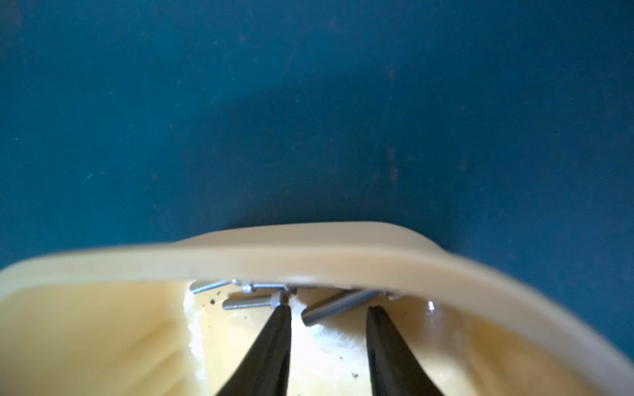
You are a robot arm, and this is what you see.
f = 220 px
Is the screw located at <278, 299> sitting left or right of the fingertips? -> left
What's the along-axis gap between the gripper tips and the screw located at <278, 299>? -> 9 millimeters
